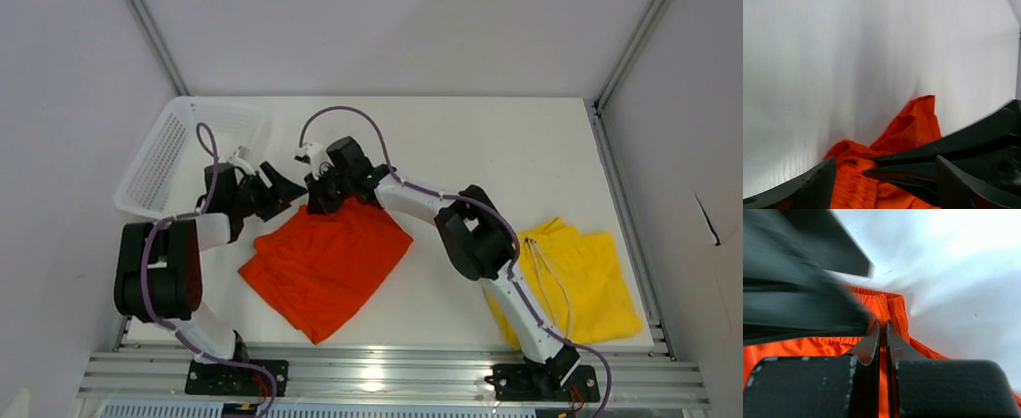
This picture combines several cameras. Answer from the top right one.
[request] Which side would I find the elastic waistband at pixel (853,204) on relative to my fingers, left or right?
[reply] left
[request] What distance separates the elastic waistband at pixel (853,204) from the camera? [mm]
[reply] 190
